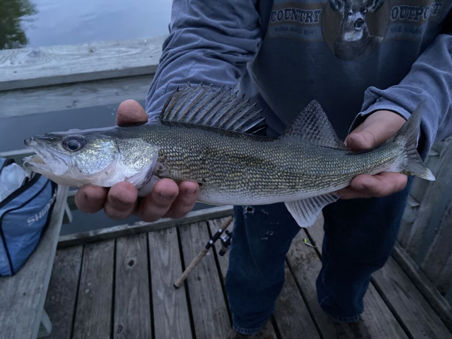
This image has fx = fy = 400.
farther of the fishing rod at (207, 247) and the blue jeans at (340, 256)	fishing rod
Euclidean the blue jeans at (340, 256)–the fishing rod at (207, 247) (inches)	18.4
